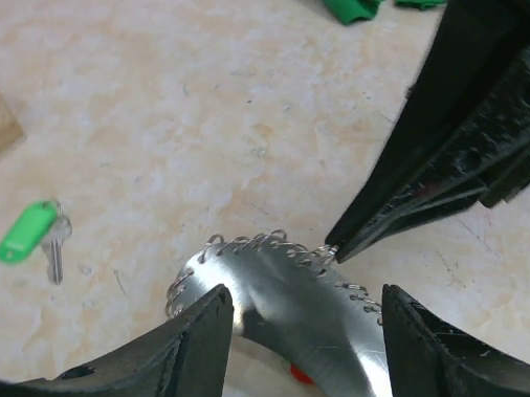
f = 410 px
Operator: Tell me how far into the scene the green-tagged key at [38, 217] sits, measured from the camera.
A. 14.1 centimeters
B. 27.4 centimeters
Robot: B
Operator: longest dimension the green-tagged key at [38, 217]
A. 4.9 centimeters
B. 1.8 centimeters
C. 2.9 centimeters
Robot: A
